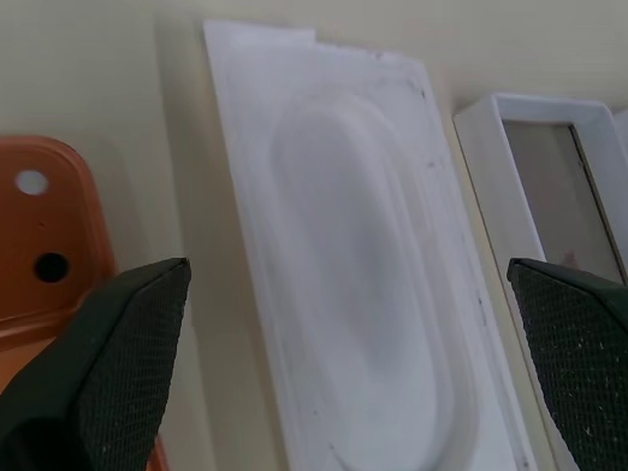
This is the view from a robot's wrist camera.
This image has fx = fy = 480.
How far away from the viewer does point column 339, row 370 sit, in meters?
The depth is 0.149 meters.

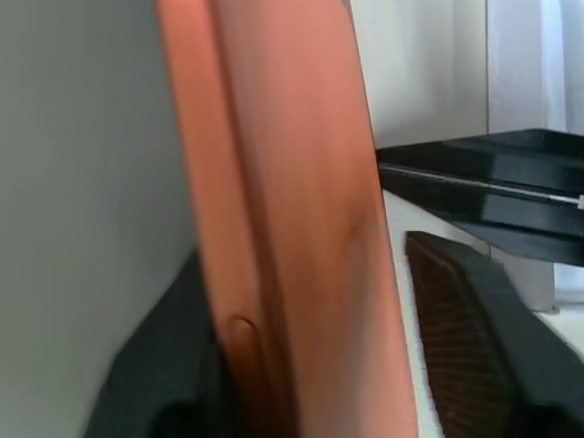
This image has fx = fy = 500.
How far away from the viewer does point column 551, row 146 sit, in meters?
The depth is 0.120 meters.

